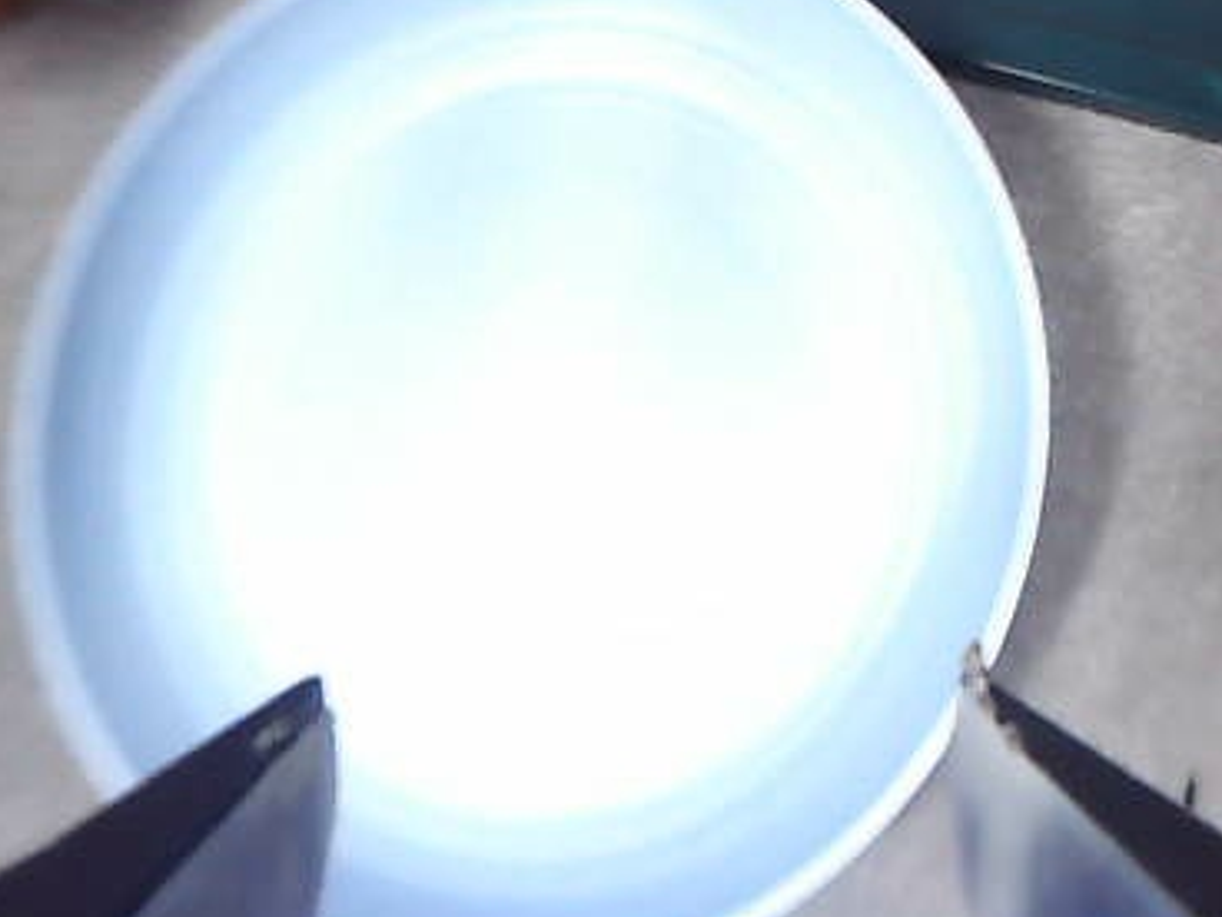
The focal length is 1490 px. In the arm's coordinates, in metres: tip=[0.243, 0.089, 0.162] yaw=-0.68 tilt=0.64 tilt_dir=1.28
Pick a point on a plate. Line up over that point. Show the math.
Plate: at (539, 340)
Where the gripper would land: (874, 773)
Error right in the image ≈ -0.065 m
Error up in the image ≈ 0.084 m
Image right, in the arm's axes = (cos(yaw), sin(yaw)) = (cos(-0.68), sin(-0.68)) = (0.778, -0.629)
Image up, in the arm's axes = (-sin(yaw), cos(yaw)) = (0.629, 0.778)
Move = error right × image right + error up × image up = -0.065 × (0.778, -0.629) + 0.084 × (0.629, 0.778) = (0.002, 0.106) m
New position = tip + move = (0.243, 0.089) + (0.002, 0.106) = (0.245, 0.195) m
Length of the move = √(0.002² + 0.106²) = 0.106 m
Lined up before the move (within 0.02 m)? 0.106 ≥ 0.02, so no
